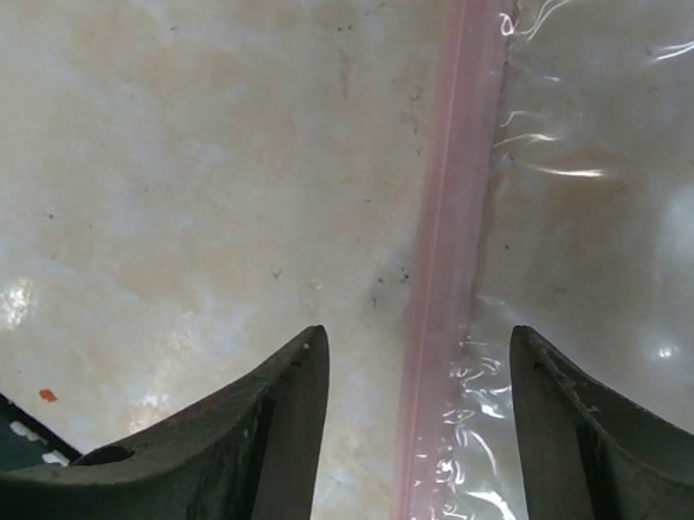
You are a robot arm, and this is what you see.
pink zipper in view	true
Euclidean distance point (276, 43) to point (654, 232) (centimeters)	10.9
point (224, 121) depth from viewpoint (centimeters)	17.6
